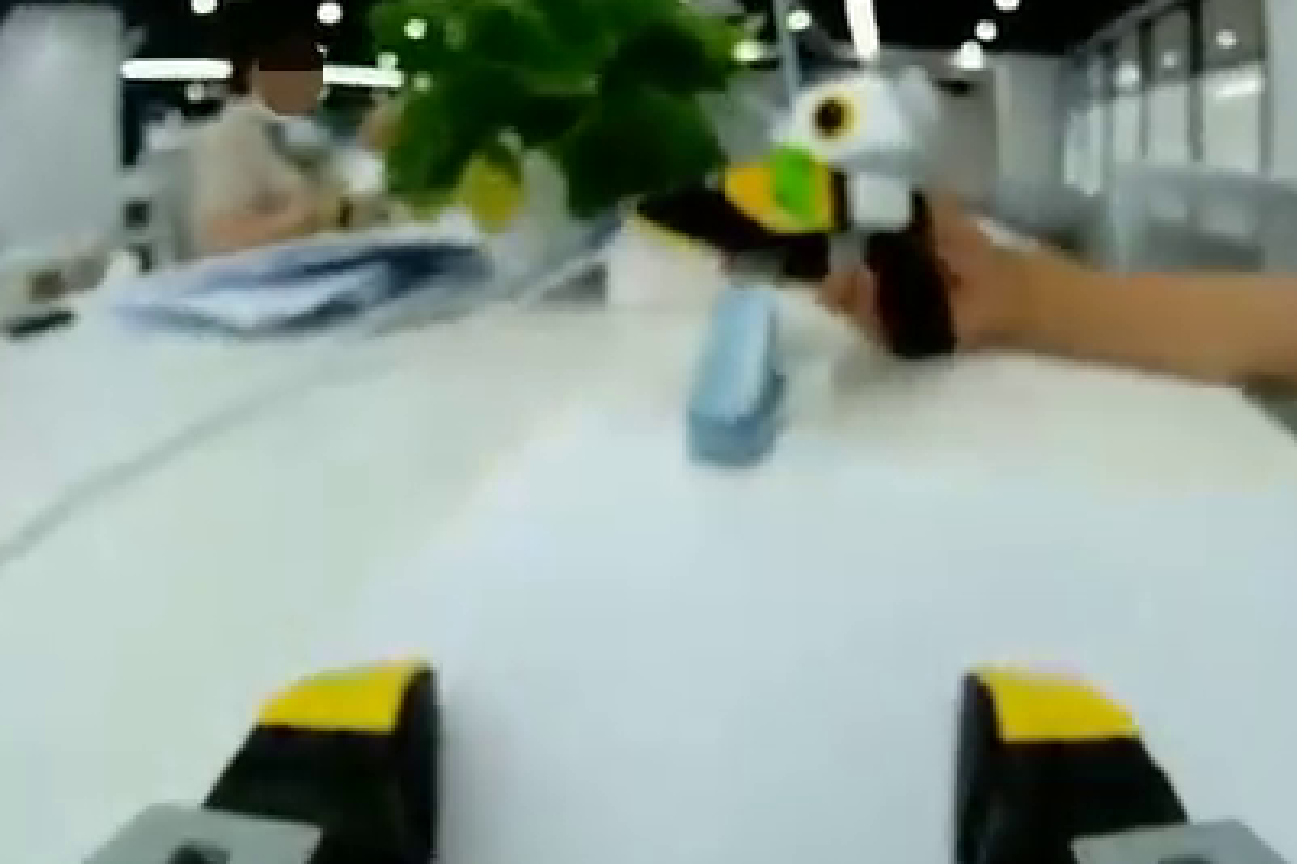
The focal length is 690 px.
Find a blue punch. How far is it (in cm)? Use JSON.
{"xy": [735, 370], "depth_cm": 21.7}
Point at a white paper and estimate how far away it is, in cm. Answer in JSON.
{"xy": [758, 661], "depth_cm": 13.6}
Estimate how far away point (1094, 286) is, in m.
0.34
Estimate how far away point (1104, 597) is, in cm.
15.0
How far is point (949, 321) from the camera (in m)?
0.35
